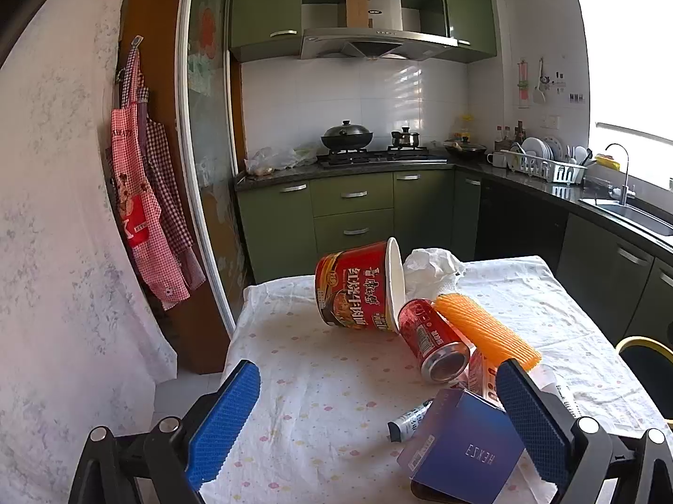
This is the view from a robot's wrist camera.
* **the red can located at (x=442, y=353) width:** 5.2 cm.
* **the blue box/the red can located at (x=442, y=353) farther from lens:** The red can.
